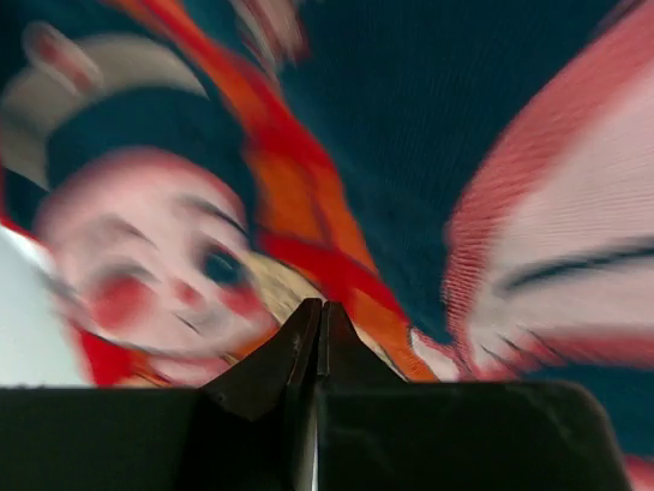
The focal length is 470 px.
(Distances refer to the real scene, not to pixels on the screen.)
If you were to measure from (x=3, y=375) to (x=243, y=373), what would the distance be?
46.4 cm

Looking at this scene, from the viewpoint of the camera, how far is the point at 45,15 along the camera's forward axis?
0.269m

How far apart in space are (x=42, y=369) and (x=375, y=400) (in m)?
0.520

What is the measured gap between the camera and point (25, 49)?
0.285 meters

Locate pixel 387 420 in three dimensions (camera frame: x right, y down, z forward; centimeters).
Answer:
(0.4, 1.2, 3.2)

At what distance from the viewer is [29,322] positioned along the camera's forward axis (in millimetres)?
458

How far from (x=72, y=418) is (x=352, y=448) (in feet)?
0.066

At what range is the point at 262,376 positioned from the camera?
85mm

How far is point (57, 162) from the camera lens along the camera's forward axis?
1.057 feet

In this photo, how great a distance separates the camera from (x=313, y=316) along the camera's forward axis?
0.410 ft

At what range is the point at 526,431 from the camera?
32mm

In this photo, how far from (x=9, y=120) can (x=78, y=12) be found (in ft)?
0.341

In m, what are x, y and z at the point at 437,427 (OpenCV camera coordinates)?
(0.008, 0.013, 0.032)

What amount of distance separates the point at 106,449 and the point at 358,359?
0.065 m

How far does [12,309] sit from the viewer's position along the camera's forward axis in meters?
0.453

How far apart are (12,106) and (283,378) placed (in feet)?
1.056

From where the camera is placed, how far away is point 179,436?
0.033 m

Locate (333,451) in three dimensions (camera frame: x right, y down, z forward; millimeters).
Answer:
(0, 14, 31)
